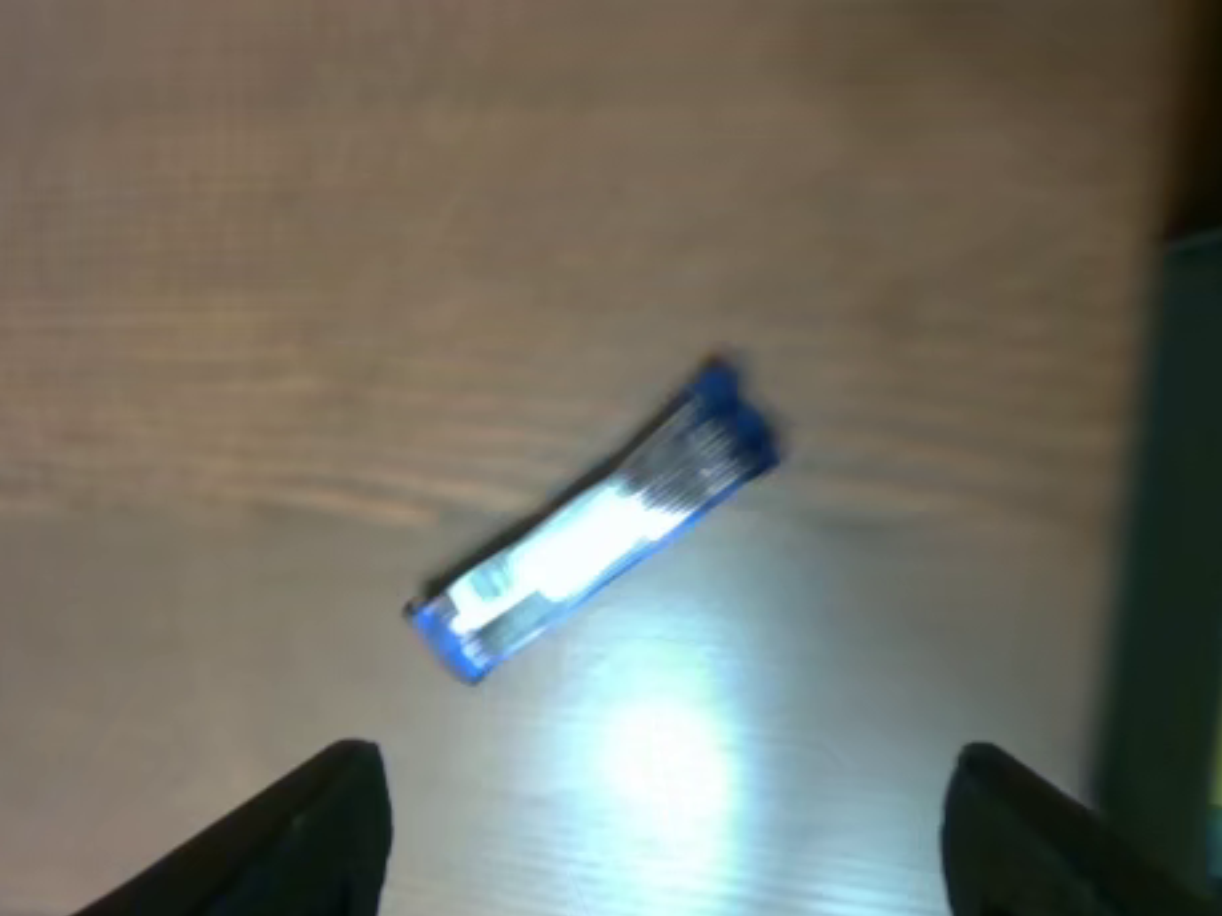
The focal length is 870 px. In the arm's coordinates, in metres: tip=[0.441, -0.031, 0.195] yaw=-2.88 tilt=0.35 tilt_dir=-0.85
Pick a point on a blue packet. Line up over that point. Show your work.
Blue packet: at (701, 451)
Where the gripper would land: (751, 497)
Offset right in the picture ≈ -0.014 m
Offset up in the picture ≈ 0.016 m
Picture right, in the arm's axes = (cos(yaw), sin(yaw)) = (cos(-2.88), sin(-2.88)) = (-0.966, -0.259)
Picture up, in the arm's axes = (-sin(yaw), cos(yaw)) = (0.259, -0.966)
Move = offset right × picture right + offset up × picture up = -0.014 × (-0.966, -0.259) + 0.016 × (0.259, -0.966) = (0.018, -0.012) m
Target = tip + move = (0.441, -0.031) + (0.018, -0.012) = (0.459, -0.043) m
Length of the move = √(0.018² + (-0.012)²) = 0.022 m
Already lined up (within 0.02 m)? 0.022 ≥ 0.02, so no
